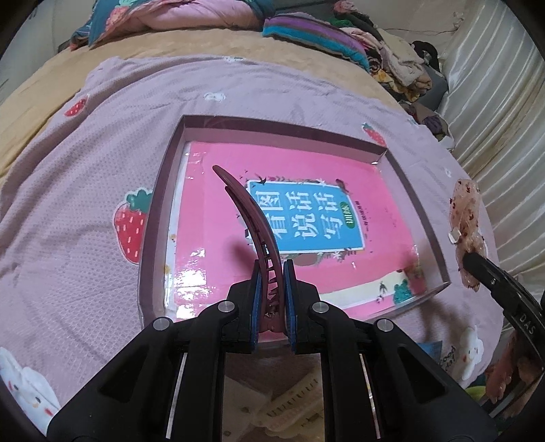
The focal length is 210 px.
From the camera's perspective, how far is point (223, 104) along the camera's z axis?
277mm

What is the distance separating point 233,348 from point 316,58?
0.93 meters

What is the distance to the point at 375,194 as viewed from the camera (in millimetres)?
269

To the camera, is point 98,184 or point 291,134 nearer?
point 98,184

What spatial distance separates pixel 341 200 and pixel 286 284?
0.552 ft

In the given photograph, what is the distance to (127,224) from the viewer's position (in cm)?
15.5

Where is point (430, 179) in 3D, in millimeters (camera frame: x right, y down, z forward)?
(340, -81, 351)

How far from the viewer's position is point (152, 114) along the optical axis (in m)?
0.23

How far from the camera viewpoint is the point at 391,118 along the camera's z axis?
47.6 centimetres

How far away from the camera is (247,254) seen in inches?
6.94

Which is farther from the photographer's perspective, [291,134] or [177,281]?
[291,134]

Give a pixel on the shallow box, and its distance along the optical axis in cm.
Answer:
(164, 190), 16.4 cm

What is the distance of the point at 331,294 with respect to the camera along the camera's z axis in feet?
0.58

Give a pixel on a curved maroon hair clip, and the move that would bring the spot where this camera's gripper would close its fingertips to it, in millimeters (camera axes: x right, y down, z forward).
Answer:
(250, 224), offset (-11, -31, -22)

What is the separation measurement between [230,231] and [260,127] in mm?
135

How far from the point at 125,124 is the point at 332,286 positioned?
0.31 m

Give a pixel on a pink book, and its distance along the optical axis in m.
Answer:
[221, 245], 0.175 m

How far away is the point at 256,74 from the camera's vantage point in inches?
14.48

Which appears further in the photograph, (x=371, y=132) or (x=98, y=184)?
(x=371, y=132)

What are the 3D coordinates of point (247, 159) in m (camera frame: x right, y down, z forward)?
(-0.029, -0.067, 0.238)

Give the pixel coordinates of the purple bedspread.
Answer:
[85,170]
